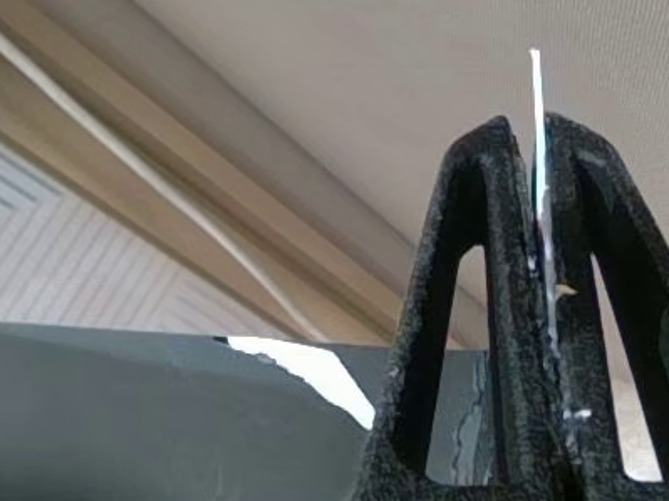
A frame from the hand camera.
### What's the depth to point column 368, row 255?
Close to 790 millimetres.

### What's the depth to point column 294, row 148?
Close to 704 millimetres.

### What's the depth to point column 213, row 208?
Close to 753 millimetres.

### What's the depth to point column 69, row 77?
Close to 628 millimetres.

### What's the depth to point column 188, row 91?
Close to 655 millimetres.

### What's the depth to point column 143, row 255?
Close to 758 millimetres.

